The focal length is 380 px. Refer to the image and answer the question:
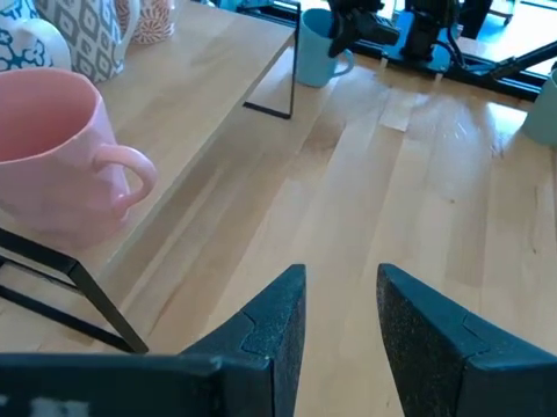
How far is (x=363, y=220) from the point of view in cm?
49.3

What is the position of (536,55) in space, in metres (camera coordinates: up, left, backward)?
(0.269, -0.450, -0.621)

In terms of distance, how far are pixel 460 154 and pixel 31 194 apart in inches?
22.17

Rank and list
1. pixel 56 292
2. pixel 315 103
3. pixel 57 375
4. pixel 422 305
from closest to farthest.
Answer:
pixel 57 375, pixel 422 305, pixel 56 292, pixel 315 103

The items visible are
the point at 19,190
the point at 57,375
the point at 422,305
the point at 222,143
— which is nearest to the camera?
the point at 57,375

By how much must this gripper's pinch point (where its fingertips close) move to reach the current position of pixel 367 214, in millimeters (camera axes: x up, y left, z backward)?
(12, -102, -390)

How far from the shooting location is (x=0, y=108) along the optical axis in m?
0.246

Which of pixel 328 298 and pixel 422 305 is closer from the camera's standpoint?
pixel 422 305

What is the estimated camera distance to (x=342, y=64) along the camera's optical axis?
2.355 ft

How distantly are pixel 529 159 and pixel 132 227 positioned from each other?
598 millimetres

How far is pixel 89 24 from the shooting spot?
358 millimetres

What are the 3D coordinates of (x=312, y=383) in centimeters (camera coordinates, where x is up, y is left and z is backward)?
(-17.5, -3.5, -36.8)

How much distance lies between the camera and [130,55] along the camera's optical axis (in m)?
0.444

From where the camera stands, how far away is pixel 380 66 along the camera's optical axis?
72.0 cm

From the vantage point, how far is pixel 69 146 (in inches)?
8.36

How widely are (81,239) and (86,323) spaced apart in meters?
0.173

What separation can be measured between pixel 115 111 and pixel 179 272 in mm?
185

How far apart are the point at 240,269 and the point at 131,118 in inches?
7.85

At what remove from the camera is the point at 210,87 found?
1.352 feet

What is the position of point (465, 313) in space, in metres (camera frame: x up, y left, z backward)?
(-0.021, -0.037, -0.071)

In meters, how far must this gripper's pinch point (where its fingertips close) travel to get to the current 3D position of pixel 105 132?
0.191

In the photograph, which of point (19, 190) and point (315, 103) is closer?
point (19, 190)

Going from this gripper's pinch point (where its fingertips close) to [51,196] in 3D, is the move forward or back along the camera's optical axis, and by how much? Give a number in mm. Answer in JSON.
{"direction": "forward", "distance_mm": 119}

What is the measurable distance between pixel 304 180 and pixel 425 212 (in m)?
0.174

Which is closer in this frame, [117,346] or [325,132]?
[117,346]

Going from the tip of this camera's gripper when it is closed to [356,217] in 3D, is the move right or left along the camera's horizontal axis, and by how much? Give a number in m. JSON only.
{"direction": "right", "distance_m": 0.087}

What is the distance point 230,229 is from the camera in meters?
0.478
